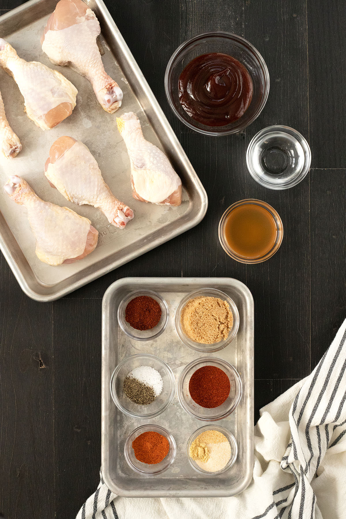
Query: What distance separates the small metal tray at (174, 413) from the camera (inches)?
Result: 23.4 in
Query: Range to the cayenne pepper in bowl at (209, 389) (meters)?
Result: 0.582 m
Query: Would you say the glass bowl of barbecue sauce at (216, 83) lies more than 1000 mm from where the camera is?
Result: no
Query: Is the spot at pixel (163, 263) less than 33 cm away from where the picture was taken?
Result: no
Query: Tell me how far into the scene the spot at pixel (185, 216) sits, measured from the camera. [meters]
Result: 0.597 m
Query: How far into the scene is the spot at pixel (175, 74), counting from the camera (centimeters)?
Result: 59.3 cm
